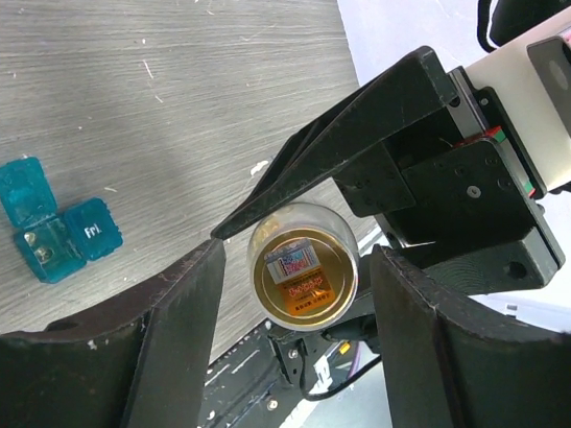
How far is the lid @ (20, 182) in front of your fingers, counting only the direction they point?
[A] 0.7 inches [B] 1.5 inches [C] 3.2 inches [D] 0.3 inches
[C] 3.2 inches
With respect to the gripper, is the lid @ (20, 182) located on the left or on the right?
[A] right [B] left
[B] left
